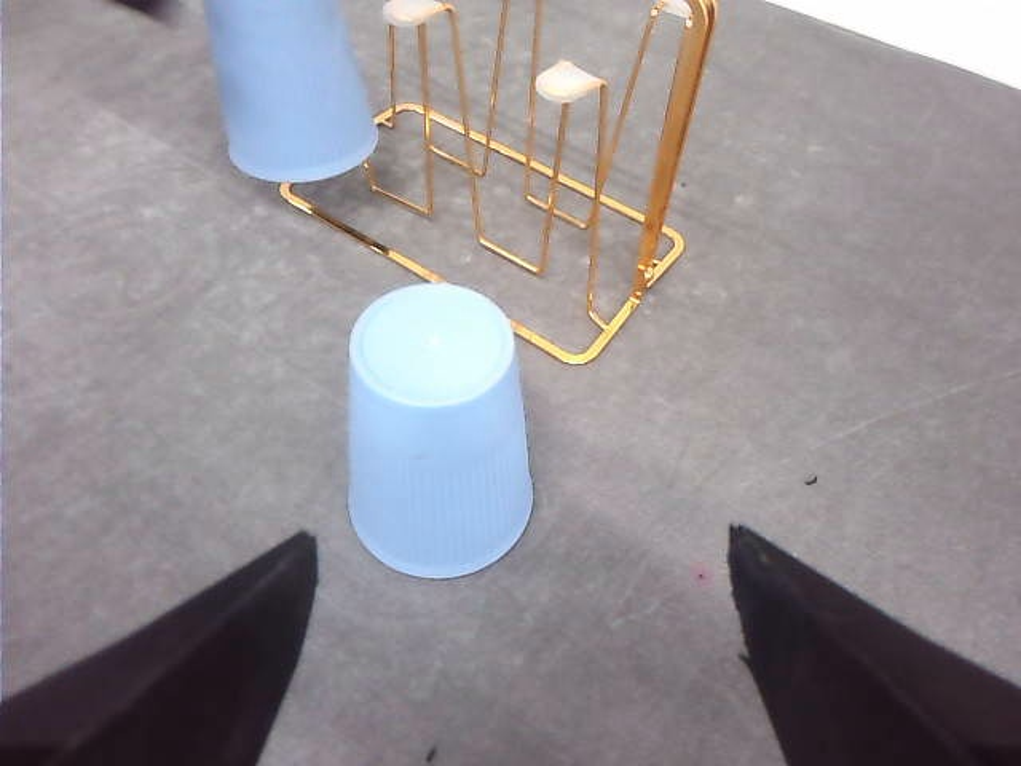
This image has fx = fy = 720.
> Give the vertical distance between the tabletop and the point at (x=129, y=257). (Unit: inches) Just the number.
0.0
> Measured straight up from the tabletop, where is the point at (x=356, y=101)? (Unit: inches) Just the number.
3.0
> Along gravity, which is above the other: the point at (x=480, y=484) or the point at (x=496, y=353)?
point at (x=496, y=353)
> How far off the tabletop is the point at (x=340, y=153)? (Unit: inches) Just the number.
2.2
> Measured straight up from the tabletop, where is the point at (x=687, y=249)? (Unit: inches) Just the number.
0.0
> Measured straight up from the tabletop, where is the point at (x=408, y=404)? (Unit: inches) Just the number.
4.1
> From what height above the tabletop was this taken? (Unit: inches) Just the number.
11.8
